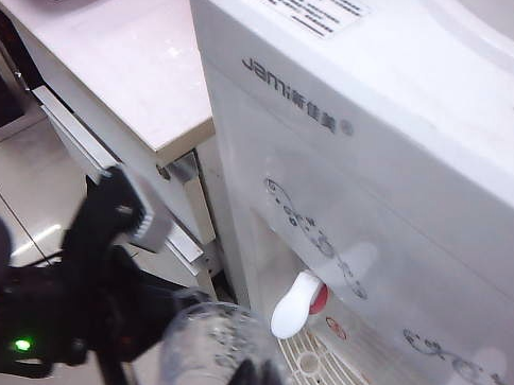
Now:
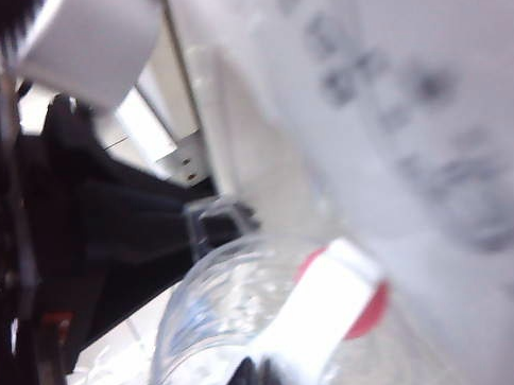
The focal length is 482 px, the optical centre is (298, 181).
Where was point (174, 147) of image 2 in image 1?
[201, 252]
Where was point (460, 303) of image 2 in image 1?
[333, 277]
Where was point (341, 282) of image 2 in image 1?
[305, 285]
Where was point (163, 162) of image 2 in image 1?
[197, 266]
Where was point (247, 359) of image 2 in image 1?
on the gripper
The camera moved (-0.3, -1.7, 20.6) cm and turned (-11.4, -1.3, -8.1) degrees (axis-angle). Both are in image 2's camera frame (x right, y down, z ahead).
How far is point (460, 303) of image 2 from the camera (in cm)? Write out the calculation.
In image 1: (333, 277)
Lens distortion: small
Corrected for the turn = (333, 277) rotated by (11.4, 1.3, 8.1) degrees = (336, 185)
Parallax in x = 336 − 460 = -124 px
Pixels from centre = 336 − 298 = 38 px
Depth = (focal length × move right − pixels from centre × move ahead) ÷ parallax = (482 × (-0.3) − 38 × 20.6) ÷ (-124) = (-144.6 − 782.8) ÷ (-124) = -927.4 ÷ (-124) = 7.5 cm
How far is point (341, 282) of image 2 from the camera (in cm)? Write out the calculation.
In image 1: (305, 285)
Lens distortion: small
Corrected for the turn = (305, 285) rotated by (11.4, 1.3, 8.1) degrees = (308, 189)
Parallax in y = 189 − 282 = -93 px
Pixels from centre = 189 − 181 = 8 px
Depth = (focal length × move down − pixels from centre × move ahead) ÷ parallax = (482 × (-1.7) − 8 × 20.6) ÷ (-93) = (-819.4 − 164.8) ÷ (-93) = -984.2 ÷ (-93) = 10.6 cm
